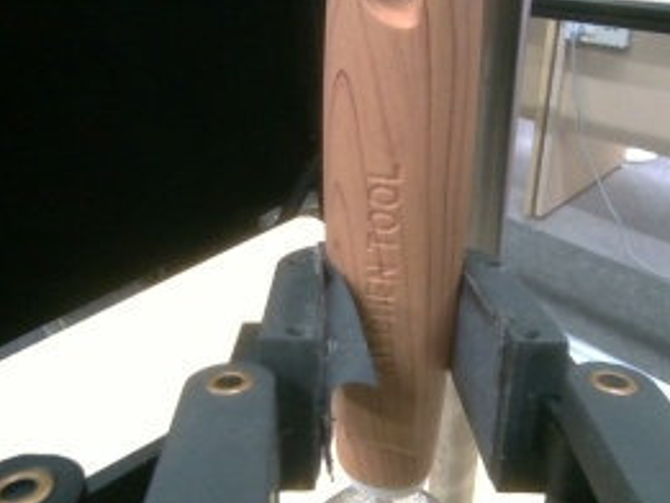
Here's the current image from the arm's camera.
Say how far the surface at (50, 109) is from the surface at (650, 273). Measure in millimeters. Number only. 1543
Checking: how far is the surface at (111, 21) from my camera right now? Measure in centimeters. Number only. 70.5
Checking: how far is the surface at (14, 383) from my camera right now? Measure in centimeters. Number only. 52.7
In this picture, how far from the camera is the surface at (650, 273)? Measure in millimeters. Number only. 1569
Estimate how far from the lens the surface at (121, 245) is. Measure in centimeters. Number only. 81.6
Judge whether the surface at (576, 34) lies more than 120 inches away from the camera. No.
